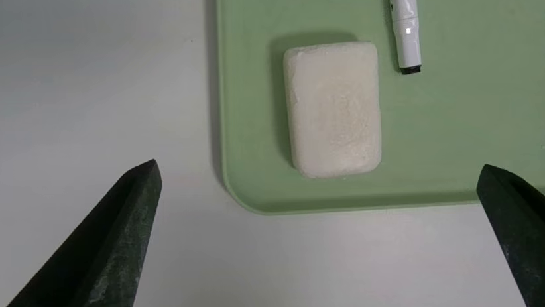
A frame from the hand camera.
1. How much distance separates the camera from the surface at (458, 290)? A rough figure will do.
35 centimetres.
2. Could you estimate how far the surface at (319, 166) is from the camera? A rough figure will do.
28 centimetres.
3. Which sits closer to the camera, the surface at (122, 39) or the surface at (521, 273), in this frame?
The surface at (521, 273).
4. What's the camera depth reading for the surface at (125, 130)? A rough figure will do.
29 centimetres.
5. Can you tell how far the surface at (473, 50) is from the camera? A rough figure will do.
31 centimetres.
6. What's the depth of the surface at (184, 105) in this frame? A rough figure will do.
29 centimetres.
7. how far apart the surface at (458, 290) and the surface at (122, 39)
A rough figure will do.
32 centimetres.
